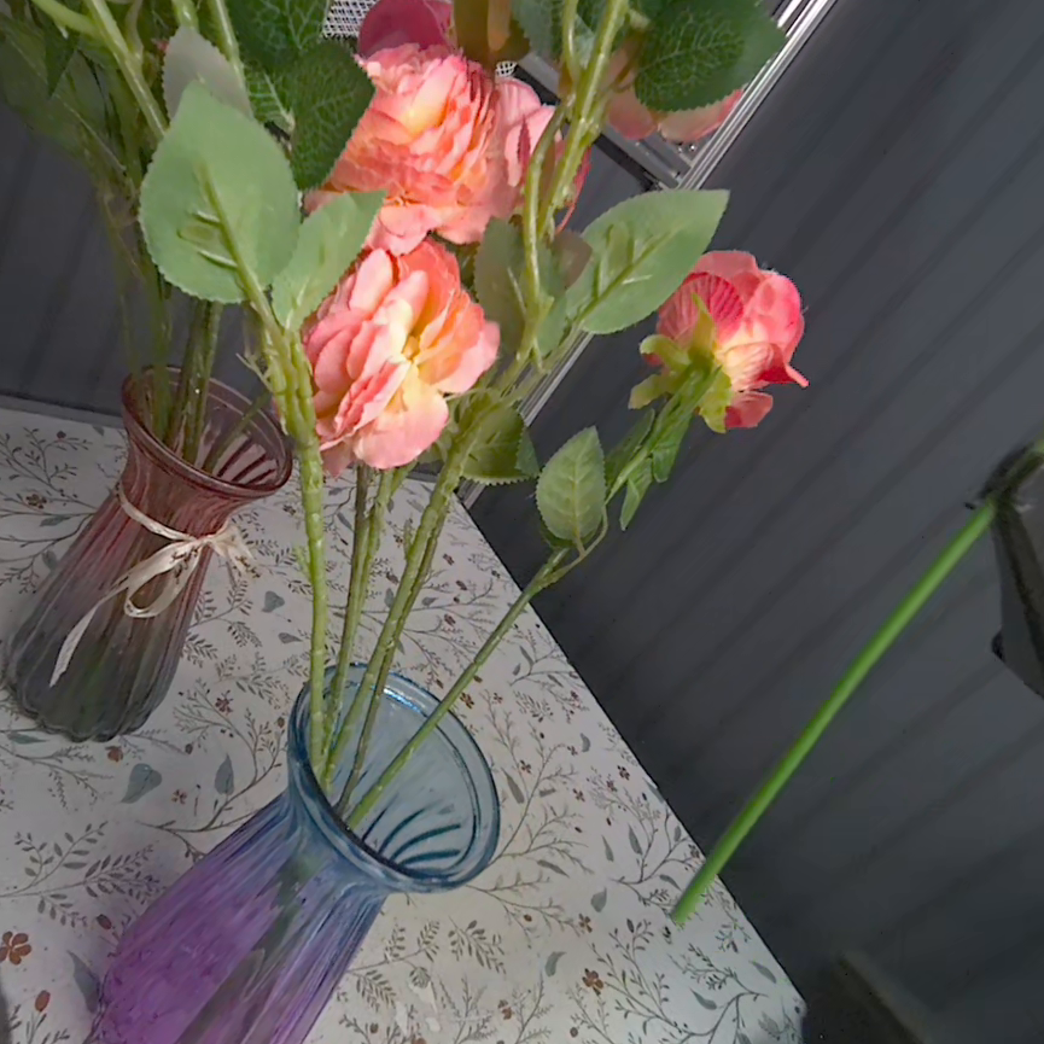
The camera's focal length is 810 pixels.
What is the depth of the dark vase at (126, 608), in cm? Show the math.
True size ≈ 22.3 cm
Endpoints: (69, 735), (227, 386)
Size in pixels = √((227 - 69)² + (735 - 386)²) = 383 px
Distance from the camera = focal length · true size / size in pixels = 810 · 22.3 / 383 = 47.2 cm
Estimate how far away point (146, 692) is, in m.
0.512
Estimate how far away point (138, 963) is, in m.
0.387
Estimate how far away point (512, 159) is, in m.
0.252
